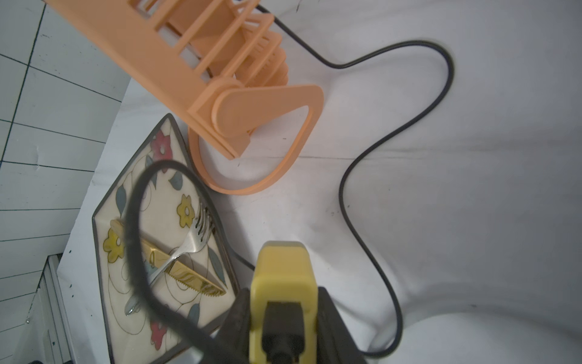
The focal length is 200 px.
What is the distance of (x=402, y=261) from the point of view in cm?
12.5

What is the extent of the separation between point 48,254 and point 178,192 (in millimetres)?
432

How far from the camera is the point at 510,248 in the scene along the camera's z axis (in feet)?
0.34

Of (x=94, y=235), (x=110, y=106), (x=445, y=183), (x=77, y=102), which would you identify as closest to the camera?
(x=445, y=183)

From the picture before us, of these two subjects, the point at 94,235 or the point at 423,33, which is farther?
the point at 94,235

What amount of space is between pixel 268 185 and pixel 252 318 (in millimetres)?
113

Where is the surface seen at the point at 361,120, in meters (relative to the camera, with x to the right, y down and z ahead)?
(0.055, -0.042, 0.148)

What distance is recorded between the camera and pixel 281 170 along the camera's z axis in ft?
0.55

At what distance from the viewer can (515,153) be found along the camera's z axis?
0.350 feet

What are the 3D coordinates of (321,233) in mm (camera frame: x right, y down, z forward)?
(27, 35, 151)

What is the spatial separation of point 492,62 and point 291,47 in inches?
5.58

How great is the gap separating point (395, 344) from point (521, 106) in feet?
0.47

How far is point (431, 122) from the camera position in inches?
4.99

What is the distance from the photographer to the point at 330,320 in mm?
72

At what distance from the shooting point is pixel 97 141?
36.6 centimetres

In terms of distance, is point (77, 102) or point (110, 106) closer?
point (77, 102)

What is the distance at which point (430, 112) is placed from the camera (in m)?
0.13

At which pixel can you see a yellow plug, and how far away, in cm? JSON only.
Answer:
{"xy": [283, 278], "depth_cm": 7.4}
